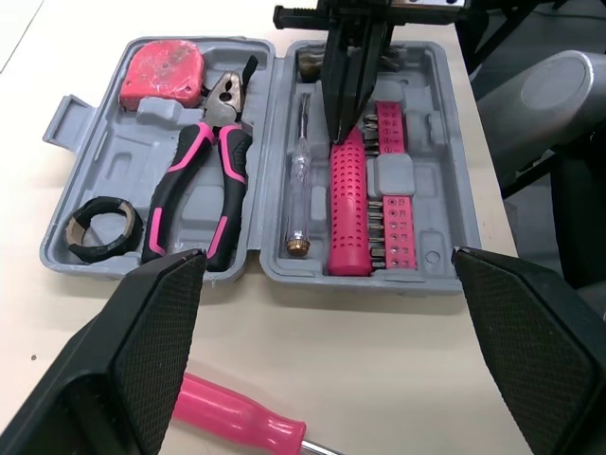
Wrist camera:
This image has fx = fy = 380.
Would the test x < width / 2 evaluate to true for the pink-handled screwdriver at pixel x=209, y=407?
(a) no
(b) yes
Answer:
b
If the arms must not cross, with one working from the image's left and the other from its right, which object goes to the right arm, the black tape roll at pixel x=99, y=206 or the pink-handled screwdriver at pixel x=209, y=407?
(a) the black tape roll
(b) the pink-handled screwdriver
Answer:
b
